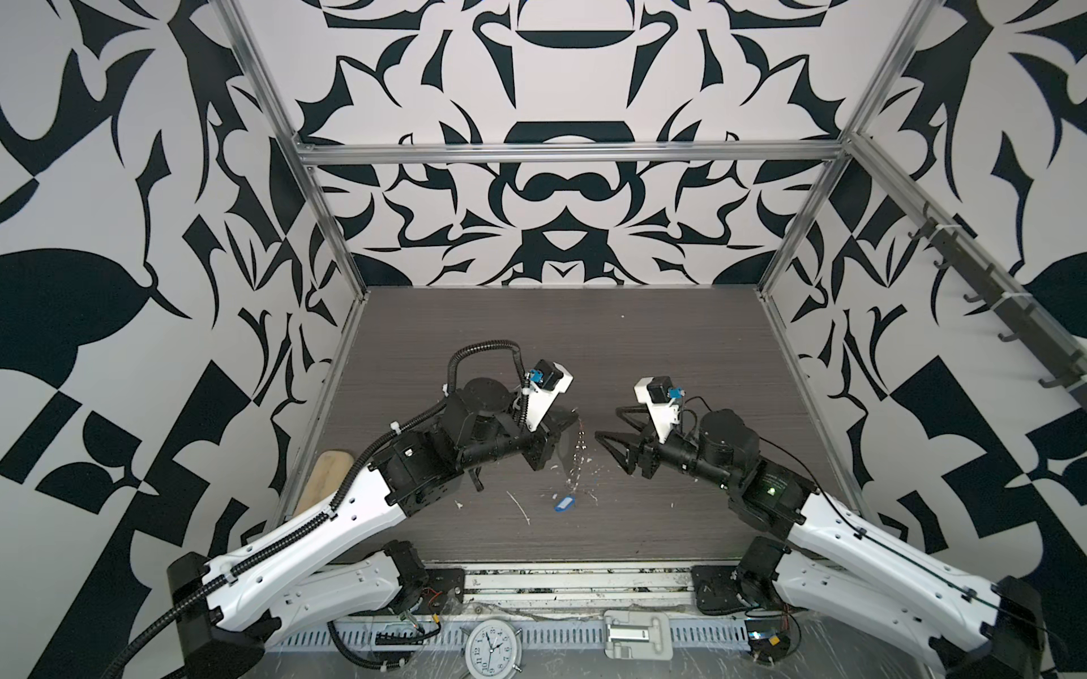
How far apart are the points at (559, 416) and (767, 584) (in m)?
0.41
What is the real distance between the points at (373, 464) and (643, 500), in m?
0.57
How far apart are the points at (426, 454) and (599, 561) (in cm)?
47.3
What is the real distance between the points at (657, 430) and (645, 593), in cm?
34.8
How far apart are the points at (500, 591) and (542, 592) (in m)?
0.07
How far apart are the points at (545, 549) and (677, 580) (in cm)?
24.2
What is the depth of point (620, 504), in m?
0.85
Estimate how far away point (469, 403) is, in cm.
48.2
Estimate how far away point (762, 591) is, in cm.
65.2
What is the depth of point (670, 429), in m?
0.64
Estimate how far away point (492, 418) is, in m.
0.49
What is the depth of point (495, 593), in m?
0.76
